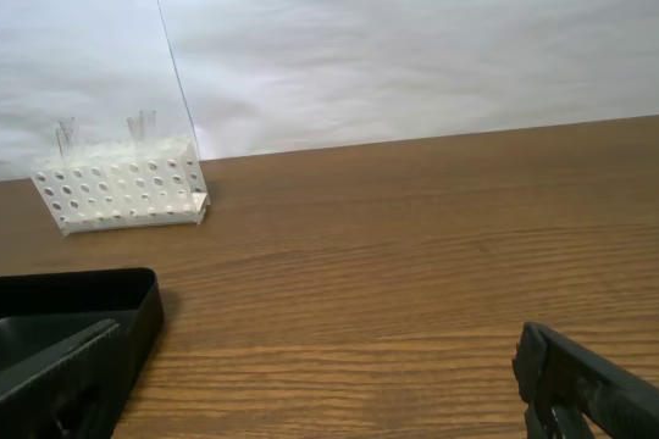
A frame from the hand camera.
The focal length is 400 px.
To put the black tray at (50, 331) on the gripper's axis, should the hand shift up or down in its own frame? Shift down.
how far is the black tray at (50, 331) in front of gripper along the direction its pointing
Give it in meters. About 0.184 meters along the axis.
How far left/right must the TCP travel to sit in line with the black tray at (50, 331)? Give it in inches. 9.5 inches left or so.
